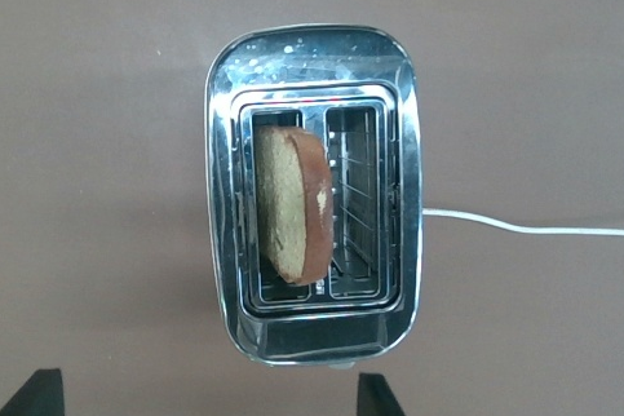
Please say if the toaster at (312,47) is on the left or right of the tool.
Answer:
right
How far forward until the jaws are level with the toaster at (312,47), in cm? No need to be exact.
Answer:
20cm
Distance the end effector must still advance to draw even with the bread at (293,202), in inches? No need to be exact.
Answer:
7in
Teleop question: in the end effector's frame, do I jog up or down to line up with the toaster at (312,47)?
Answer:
up
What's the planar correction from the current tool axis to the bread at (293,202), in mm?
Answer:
42mm to the right, then 40mm up
